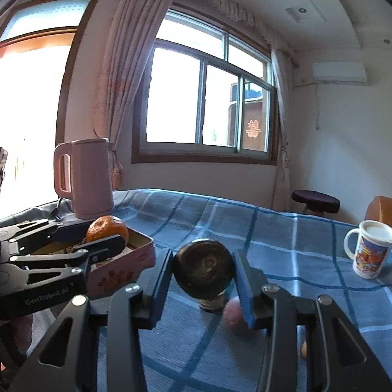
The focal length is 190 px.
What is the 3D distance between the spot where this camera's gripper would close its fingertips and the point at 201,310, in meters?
0.130

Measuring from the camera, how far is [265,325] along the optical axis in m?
0.058

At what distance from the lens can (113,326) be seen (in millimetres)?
49

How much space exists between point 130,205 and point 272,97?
237.0 centimetres

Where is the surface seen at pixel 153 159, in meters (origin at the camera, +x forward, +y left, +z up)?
(1.346, 0.320, 0.279)

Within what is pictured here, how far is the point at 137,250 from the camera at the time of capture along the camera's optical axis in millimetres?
260

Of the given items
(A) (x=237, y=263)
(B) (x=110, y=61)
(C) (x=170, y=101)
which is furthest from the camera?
(C) (x=170, y=101)

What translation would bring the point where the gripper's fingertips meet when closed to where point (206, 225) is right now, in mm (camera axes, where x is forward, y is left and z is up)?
(316, -22, -27)

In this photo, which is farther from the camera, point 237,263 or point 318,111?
point 318,111

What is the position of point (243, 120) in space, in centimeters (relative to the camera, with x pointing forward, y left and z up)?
(189.3, -53.0, 85.3)

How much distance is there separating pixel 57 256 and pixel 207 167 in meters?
1.612

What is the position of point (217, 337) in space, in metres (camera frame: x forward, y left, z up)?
(0.162, -0.024, -0.159)

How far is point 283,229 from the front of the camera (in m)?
0.392

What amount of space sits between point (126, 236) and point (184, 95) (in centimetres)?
158.9

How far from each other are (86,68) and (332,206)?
2.536 m

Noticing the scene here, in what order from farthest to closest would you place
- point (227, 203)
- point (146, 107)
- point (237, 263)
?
point (146, 107) → point (227, 203) → point (237, 263)

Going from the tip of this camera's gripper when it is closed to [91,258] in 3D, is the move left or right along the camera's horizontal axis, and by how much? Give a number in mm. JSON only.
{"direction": "left", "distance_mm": 89}

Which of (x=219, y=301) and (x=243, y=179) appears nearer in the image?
(x=219, y=301)

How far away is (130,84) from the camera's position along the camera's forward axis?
3.225 ft

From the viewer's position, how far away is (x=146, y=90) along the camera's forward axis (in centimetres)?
117.1

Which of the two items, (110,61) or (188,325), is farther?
(110,61)

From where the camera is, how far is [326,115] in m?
1.851

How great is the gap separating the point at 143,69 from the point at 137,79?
102mm

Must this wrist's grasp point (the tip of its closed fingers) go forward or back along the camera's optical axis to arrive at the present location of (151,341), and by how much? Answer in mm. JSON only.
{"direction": "forward", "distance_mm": 23}

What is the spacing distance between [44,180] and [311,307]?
1420mm

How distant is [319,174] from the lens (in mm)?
2088

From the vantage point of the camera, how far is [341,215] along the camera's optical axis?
1.850 meters
